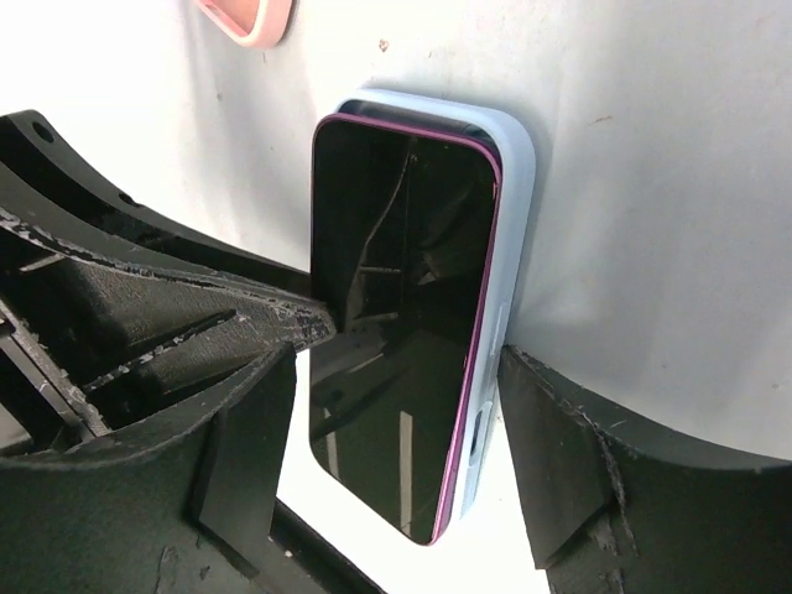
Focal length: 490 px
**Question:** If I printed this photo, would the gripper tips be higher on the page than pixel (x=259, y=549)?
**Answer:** yes

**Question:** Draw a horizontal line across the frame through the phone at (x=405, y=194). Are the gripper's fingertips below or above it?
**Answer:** below

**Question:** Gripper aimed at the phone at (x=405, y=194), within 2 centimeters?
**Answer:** no

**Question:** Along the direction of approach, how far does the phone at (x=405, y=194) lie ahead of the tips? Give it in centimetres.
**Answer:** 3 centimeters

